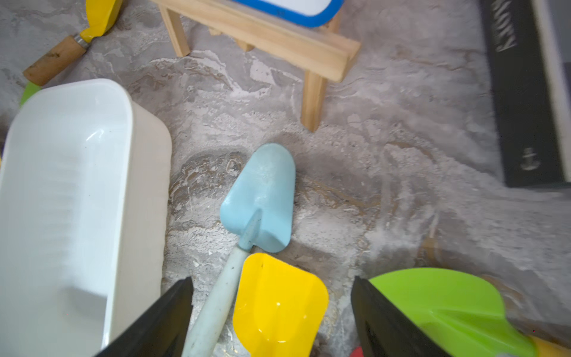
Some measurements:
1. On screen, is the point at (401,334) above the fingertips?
No.
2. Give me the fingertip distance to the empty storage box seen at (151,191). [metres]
Approx. 0.152 m.
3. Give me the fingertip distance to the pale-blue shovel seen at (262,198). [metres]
Approx. 0.103 m.
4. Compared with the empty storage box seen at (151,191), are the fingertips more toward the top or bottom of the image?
Bottom.
